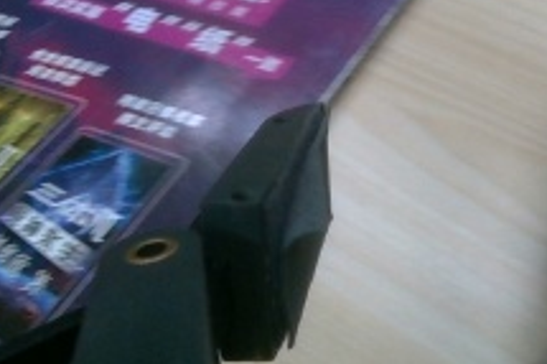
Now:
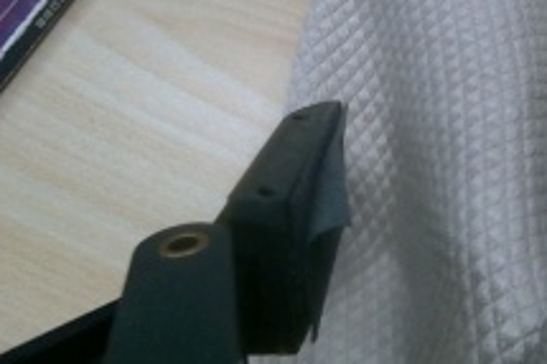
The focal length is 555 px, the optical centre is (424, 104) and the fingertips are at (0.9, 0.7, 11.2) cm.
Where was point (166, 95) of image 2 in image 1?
[427, 183]
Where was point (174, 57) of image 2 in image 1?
[433, 152]
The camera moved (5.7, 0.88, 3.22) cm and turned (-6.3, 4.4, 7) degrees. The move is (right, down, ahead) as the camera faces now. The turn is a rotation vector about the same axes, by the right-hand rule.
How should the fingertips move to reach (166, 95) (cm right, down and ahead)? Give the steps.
Match in image 1: (427, 183)
Lens distortion: small
Without the rotation = (427, 183) rotated by (6.3, -4.4, -7) degrees = (390, 123)
Disparity in x = 390 - 166 = 224 px
Pixels from centre = 390 - 424 = -34 px
Depth = (focal length * move right - pixels from centre * move ahead) / disparity = (555 * 5.7 - (-34) * 3.22) / 224 = (3163.5 - (-109.48)) / 224 = 3272.98 / 224 = 14.6 cm
Right of the camera = (x - centre x) * depth / focal length = (166 - 424) * 14.6 / 555 = -6.8 cm
Down from the camera = (y - centre y) * depth / focal length = (95 - 104) * 14.6 / 555 = -0.2 cm
Offset = (right, down, depth) - fingertips = (-6.8, -0.2, 14.6) - (0.9, 0.7, 11.2) = (-7.7, -0.9, 3.4) cm
Between the fingers? no
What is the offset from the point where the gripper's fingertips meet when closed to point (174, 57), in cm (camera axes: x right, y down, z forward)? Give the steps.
Match in image 1: (433, 152)
Lens distortion: small
Without the rotation = (433, 152) rotated by (6.3, -4.4, -7) degrees = (392, 92)
Disparity in x = 392 - 174 = 218 px
Pixels from centre = 392 - 424 = -32 px
Depth = (focal length * move right - pixels from centre * move ahead) / disparity = (555 * 5.7 - (-32) * 3.22) / 218 = (3163.5 - (-103.04)) / 218 = 3266.54 / 218 = 15.0 cm
Right of the camera = (x - centre x) * depth / focal length = (174 - 424) * 15.0 / 555 = -6.8 cm
Down from the camera = (y - centre y) * depth / focal length = (57 - 104) * 15.0 / 555 = -1.3 cm
Offset = (right, down, depth) - fingertips = (-6.8, -1.3, 15.0) - (0.9, 0.7, 11.2) = (-7.7, -2.0, 3.8) cm
Between the fingers? no
